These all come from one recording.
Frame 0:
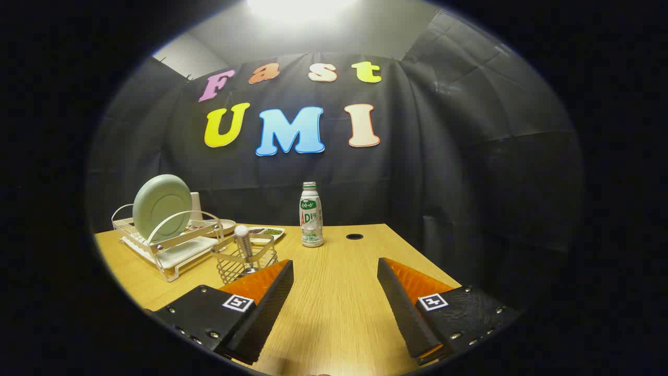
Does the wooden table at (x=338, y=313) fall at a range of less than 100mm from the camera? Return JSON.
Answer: {"result": false}
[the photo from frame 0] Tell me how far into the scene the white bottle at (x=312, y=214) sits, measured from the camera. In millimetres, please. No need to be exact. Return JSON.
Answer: {"result_mm": 450}
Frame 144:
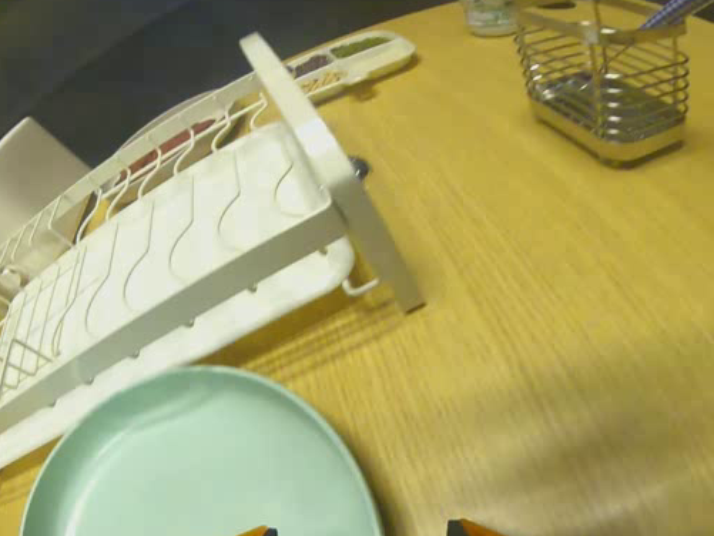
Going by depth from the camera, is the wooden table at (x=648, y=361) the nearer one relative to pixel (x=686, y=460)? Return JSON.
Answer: {"result": false}
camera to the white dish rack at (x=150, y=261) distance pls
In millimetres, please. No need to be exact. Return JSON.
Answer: {"result_mm": 337}
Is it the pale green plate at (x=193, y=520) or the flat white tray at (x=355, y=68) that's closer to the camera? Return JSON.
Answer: {"result": "pale green plate"}
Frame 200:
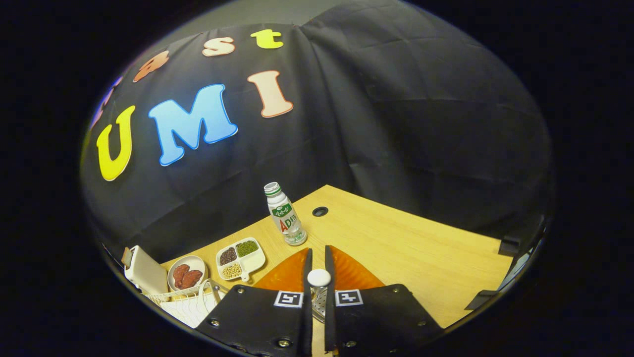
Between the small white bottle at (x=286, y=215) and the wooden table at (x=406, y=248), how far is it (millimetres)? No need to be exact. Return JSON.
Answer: {"result_mm": 277}
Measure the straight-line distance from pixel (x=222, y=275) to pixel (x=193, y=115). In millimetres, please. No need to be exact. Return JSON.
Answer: {"result_mm": 673}
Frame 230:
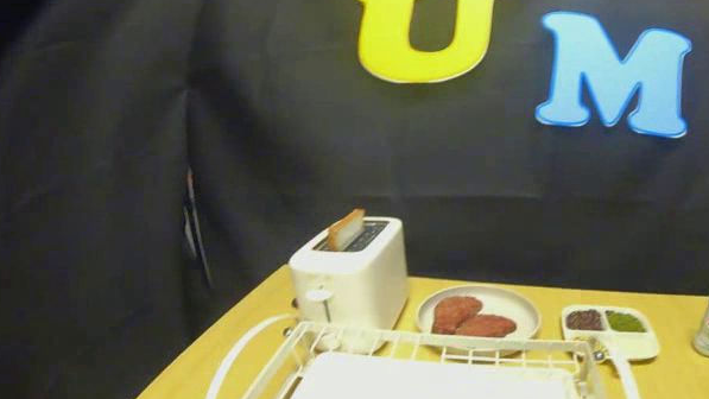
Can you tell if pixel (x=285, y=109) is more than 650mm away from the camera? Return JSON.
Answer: {"result": true}
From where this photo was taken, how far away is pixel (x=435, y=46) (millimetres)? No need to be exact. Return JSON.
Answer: {"result_mm": 791}
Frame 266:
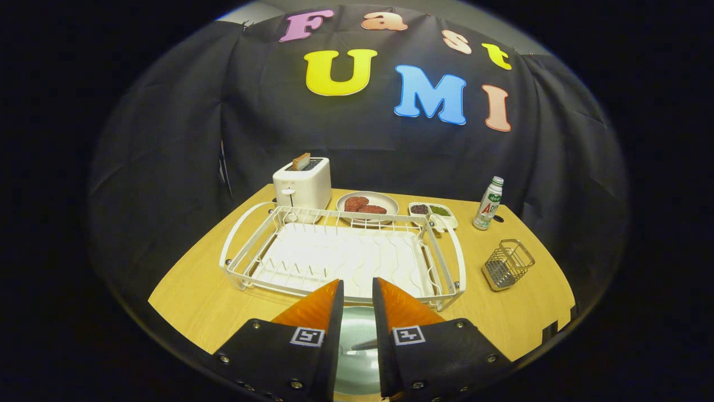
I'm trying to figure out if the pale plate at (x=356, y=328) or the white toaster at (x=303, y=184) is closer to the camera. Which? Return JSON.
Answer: {"result": "pale plate"}
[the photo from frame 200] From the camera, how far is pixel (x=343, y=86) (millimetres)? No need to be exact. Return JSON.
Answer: {"result_mm": 707}
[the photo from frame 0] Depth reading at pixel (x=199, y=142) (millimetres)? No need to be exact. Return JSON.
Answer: {"result_mm": 741}
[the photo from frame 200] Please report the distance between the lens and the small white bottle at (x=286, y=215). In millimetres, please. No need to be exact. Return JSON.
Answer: {"result_mm": 339}
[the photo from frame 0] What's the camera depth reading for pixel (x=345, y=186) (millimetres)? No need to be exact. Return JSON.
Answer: {"result_mm": 842}
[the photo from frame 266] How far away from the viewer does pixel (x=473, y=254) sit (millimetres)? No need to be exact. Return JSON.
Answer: {"result_mm": 389}
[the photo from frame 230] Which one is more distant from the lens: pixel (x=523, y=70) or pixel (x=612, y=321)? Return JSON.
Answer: {"result": "pixel (x=523, y=70)"}
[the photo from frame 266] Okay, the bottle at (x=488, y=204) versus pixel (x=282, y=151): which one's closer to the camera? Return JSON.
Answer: {"result": "bottle at (x=488, y=204)"}
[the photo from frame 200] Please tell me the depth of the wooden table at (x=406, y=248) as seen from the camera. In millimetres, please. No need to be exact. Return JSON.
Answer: {"result_mm": 296}
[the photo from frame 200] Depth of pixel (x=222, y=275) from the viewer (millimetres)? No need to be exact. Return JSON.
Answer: {"result_mm": 295}
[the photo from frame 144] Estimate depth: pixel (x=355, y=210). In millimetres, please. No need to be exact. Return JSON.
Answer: {"result_mm": 164}
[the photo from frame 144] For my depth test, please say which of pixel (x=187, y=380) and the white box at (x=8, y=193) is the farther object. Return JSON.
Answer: {"result": "white box at (x=8, y=193)"}
